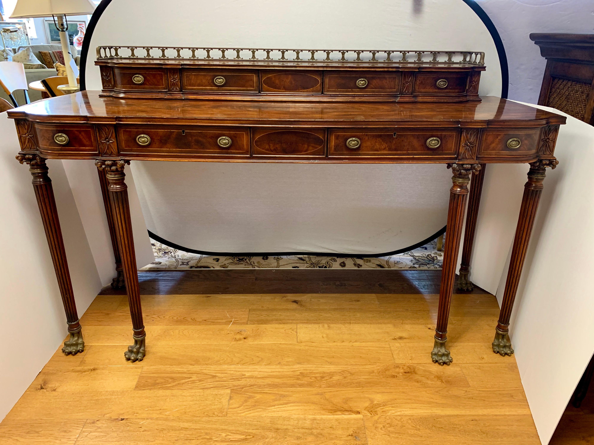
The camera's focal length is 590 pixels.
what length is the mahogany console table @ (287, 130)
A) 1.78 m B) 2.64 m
A
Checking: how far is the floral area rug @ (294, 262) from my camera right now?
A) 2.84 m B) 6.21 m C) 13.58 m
A
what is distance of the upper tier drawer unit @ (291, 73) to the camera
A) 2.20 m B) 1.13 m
A
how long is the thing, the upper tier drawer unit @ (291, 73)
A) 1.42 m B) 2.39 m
A
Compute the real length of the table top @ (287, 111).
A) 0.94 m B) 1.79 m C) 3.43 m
B
